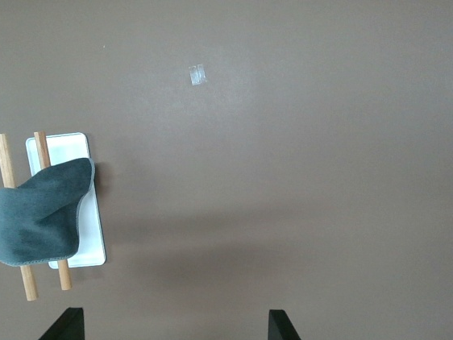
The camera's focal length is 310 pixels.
(1) In which direction and by how much should the end effector translate sideways to align with the cloth at (35, 213), in inches? Just the number. Count right as positive.
Solution: -8.4
(2) left or right of the gripper, the wooden rod at (0, 138)?
Solution: left
(3) Please report the distance between the lens and the cloth at (35, 213). Report lengths in inches. Just the number.
Solution: 16.8
(4) i need the depth for the wooden rod at (0, 138)
Report lengths in inches. Just the number.
Solution: 16.4
(5) tell me up or down in the wrist image to point at the wooden rod at (0, 138)
Solution: up
(6) In the wrist-mounted camera's frame, is an up or a down shift needed to point at the cloth at (35, 213)?
Solution: up
